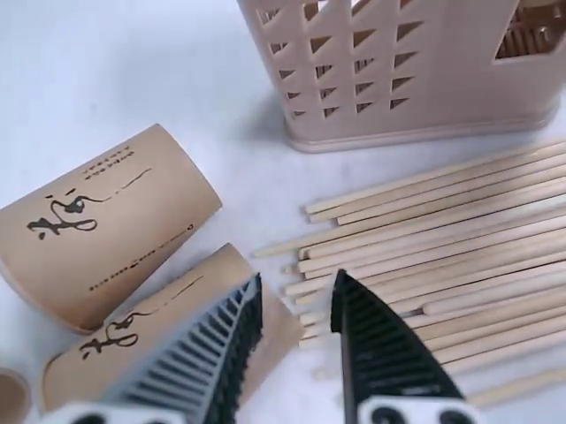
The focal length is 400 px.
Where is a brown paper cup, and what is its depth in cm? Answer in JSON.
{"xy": [87, 238], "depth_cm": 16.5}
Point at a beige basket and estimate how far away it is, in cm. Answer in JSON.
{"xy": [368, 72], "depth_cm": 16.4}
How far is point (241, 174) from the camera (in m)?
0.228
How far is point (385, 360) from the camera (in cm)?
8.9
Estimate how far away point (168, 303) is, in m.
0.154
